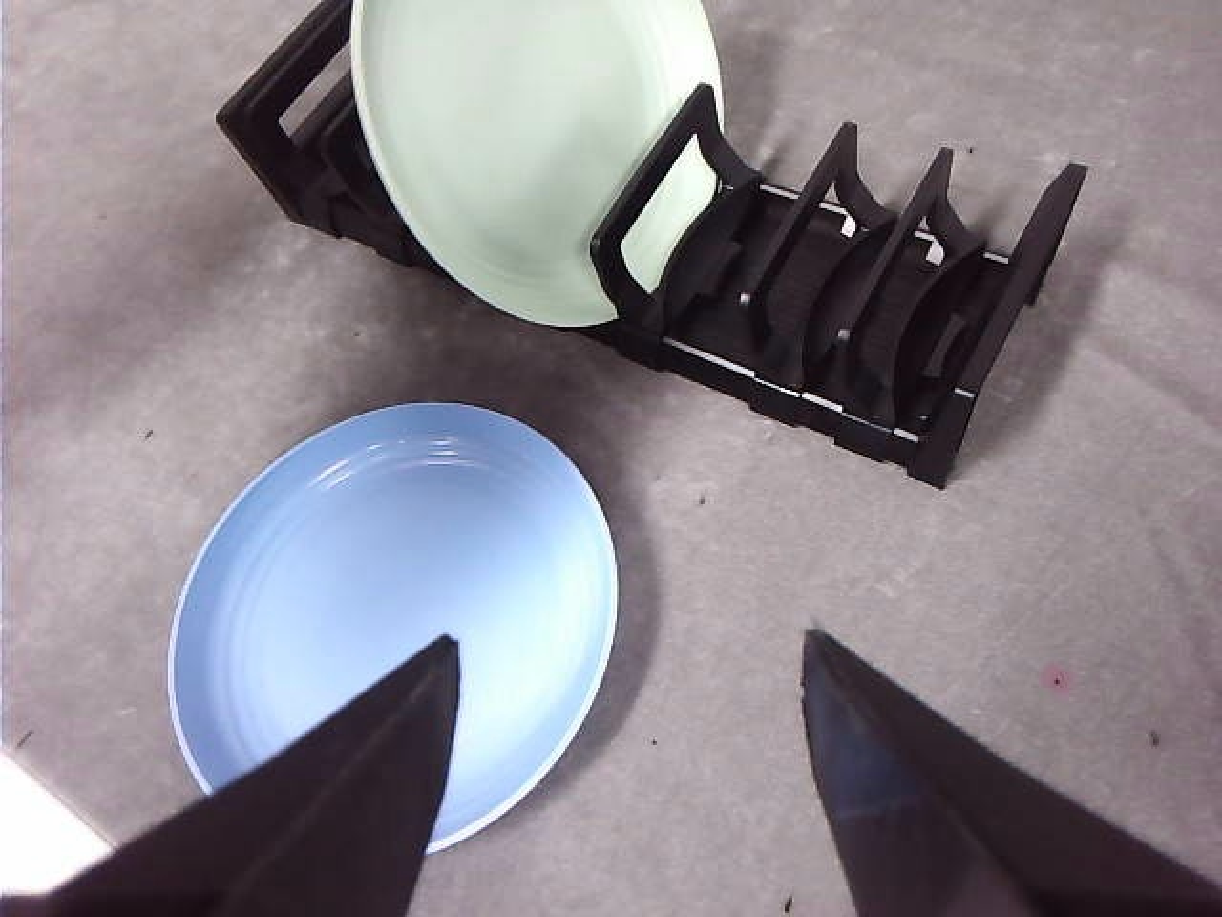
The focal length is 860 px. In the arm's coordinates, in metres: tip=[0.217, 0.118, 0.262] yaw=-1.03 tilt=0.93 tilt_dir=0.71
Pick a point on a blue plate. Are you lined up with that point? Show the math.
Blue plate: at (417, 524)
Going straight down, the gripper lands at: (761, 855)
Error right in the image: about -0.149 m
Error up in the image: about 0.142 m
Image right, in the arm's axes = (cos(yaw), sin(yaw)) = (cos(-1.03), sin(-1.03)) = (0.515, -0.857)
Image up, in the arm's axes = (-sin(yaw), cos(yaw)) = (0.857, 0.515)
Move = error right * image right + error up * image up = -0.149 * (0.515, -0.857) + 0.142 * (0.857, 0.515) = (0.045, 0.201) m
New position = tip + move = (0.217, 0.118) + (0.045, 0.201) = (0.262, 0.319) m
Distance to move = sqrt(0.045^2 + 0.201^2) = 0.206 m
Lined up (within 0.02 m)? 0.206 >= 0.02, so no
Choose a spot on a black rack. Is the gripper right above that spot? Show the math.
Black rack: at (850, 316)
Going straight down, the gripper lands at: (761, 855)
Error right in the image: about 0.054 m
Error up in the image: about 0.180 m
Image right, in the arm's axes = (cos(yaw), sin(yaw)) = (cos(-1.03), sin(-1.03)) = (0.515, -0.857)
Image up, in the arm's axes = (-sin(yaw), cos(yaw)) = (0.857, 0.515)
Move = error right * image right + error up * image up = 0.054 * (0.515, -0.857) + 0.180 * (0.857, 0.515) = (0.182, 0.046) m
New position = tip + move = (0.217, 0.118) + (0.182, 0.046) = (0.399, 0.164) m
Distance to move = sqrt(0.182^2 + 0.046^2) = 0.188 m
Lined up (within 0.02 m)? 0.188 >= 0.02, so no
